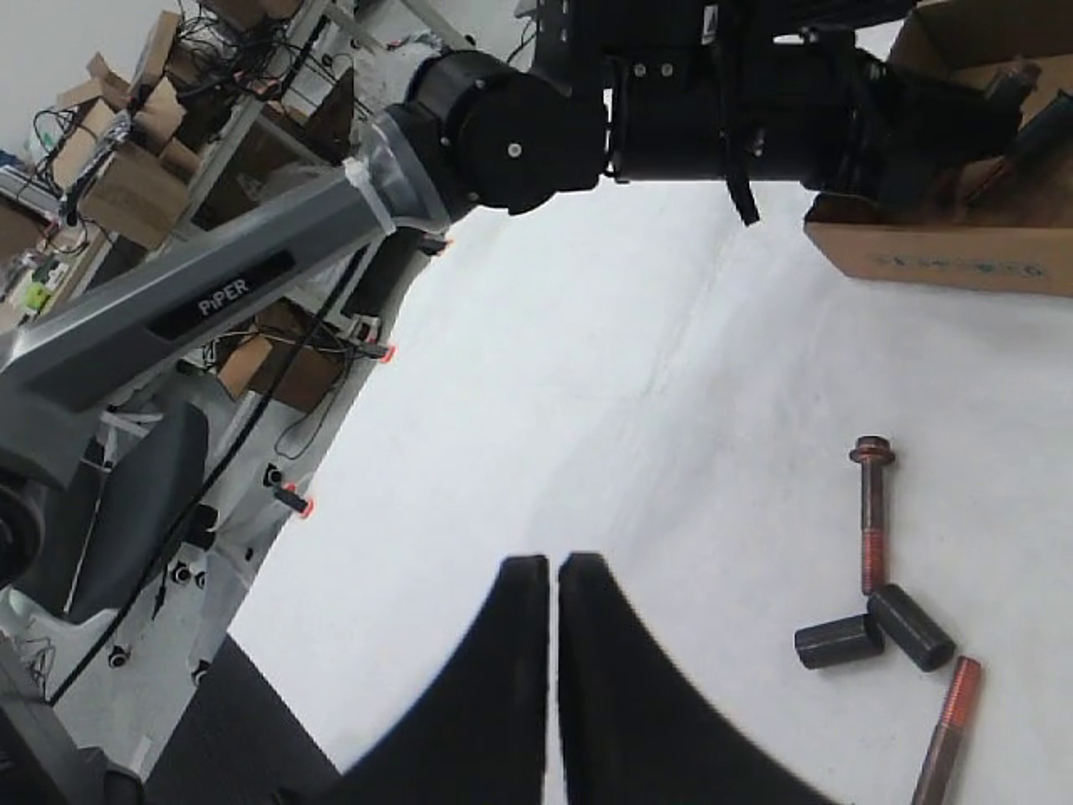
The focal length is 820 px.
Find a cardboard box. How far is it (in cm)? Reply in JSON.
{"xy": [136, 200], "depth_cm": 211.6}
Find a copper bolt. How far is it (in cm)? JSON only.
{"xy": [963, 695], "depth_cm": 32.5}
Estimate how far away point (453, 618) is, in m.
0.57
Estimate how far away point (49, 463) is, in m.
0.35
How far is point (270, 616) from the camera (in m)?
0.75
